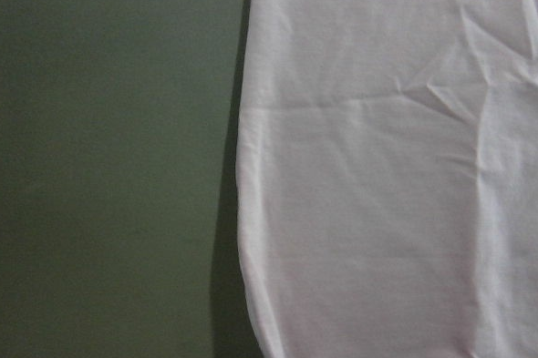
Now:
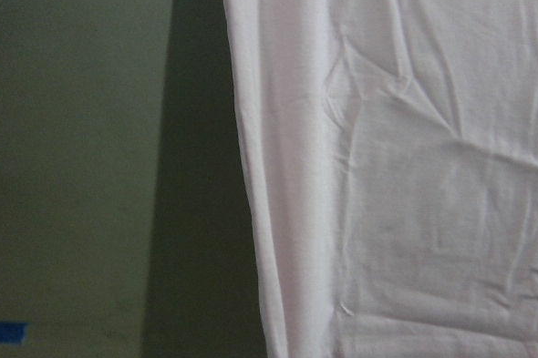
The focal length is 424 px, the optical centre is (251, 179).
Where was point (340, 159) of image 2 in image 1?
[461, 161]
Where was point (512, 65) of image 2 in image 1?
out of view
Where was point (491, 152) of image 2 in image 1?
out of view
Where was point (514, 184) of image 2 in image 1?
out of view
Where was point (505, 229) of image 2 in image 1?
out of view
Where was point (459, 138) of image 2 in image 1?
out of view
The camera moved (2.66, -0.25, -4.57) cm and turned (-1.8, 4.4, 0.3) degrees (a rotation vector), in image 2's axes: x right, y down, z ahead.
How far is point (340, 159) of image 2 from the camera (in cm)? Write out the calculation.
Match in image 1: (461, 161)
Lens distortion: small
With the camera's turn undone = (461, 161) rotated by (1.8, -4.4, -0.3) degrees = (422, 147)
Disparity in x = 422 − 340 = 82 px
Pixels from centre = 422 − 251 = 171 px
Depth = (focal length × move right − pixels from centre × move ahead) / disparity = (424 × 2.66 − 171 × (-4.57)) / 82 = (1127.84 − (-781.47)) / 82 = 1909.31 / 82 = 23.3 cm
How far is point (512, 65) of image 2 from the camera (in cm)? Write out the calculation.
Match in image 1: out of view, so can't triangulate
Estimated depth ≈ 26.1 cm
